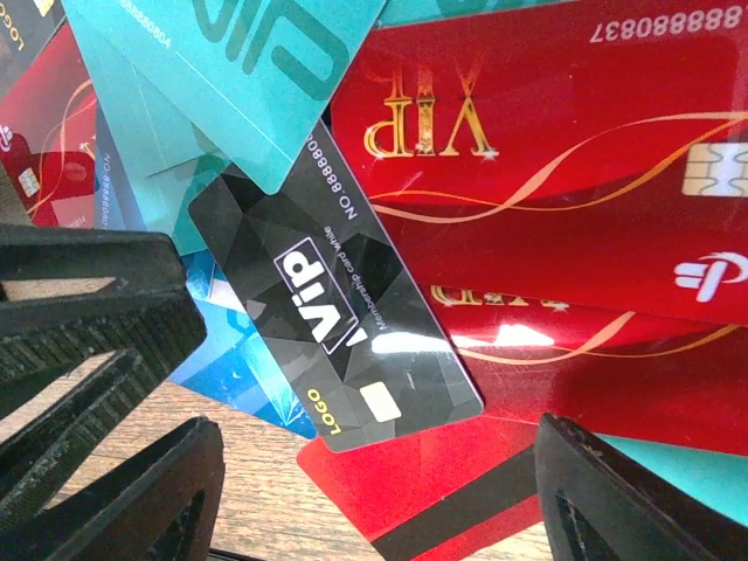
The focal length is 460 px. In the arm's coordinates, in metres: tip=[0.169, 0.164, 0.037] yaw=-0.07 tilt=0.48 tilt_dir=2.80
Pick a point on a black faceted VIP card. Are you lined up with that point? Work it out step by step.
Black faceted VIP card: pixel (339, 314)
Spot straight below the gripper: (424, 387)
Error right in the picture ≈ -0.024 m
Error up in the picture ≈ 0.016 m
Picture right, in the arm's axes = (cos(yaw), sin(yaw)) = (cos(-0.07), sin(-0.07)) = (0.998, -0.070)
Picture up, in the arm's axes = (-sin(yaw), cos(yaw)) = (0.070, 0.998)
Move = error right · picture right + error up · picture up = -0.024 · (0.998, -0.070) + 0.016 · (0.070, 0.998) = (-0.023, 0.018) m
Target = tip + move = (0.169, 0.164) + (-0.023, 0.018) = (0.146, 0.182) m
Length of the move = √((-0.023)² + 0.018²) = 0.029 m
Lined up (within 0.02 m)? 0.029 ≥ 0.02, so no
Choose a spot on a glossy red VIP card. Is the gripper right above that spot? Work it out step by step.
Glossy red VIP card: pixel (548, 152)
Spot straight below the gripper: (424, 387)
Error right in the picture ≈ 0.024 m
Error up in the picture ≈ 0.059 m
Picture right, in the arm's axes = (cos(yaw), sin(yaw)) = (cos(-0.07), sin(-0.07)) = (0.998, -0.070)
Picture up, in the arm's axes = (-sin(yaw), cos(yaw)) = (0.070, 0.998)
Move = error right · picture right + error up · picture up = 0.024 · (0.998, -0.070) + 0.059 · (0.070, 0.998) = (0.028, 0.057) m
Target = tip + move = (0.169, 0.164) + (0.028, 0.057) = (0.197, 0.221) m
Length of the move = √(0.028² + 0.057²) = 0.064 m
Lined up (within 0.02 m)? 0.064 ≥ 0.02, so no
